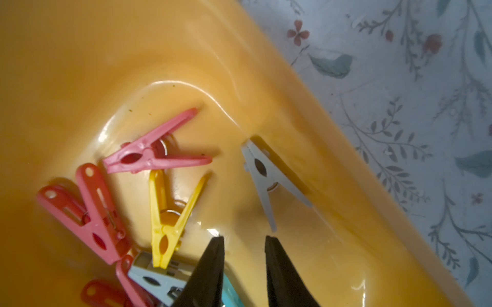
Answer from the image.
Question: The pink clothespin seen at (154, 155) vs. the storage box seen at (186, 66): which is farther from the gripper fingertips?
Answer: The storage box

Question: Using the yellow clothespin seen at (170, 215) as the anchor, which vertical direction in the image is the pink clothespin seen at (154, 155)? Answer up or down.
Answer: Up

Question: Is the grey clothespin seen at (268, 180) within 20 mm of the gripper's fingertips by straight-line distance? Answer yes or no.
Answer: No

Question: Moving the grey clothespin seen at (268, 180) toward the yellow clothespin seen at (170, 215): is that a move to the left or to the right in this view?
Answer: Left

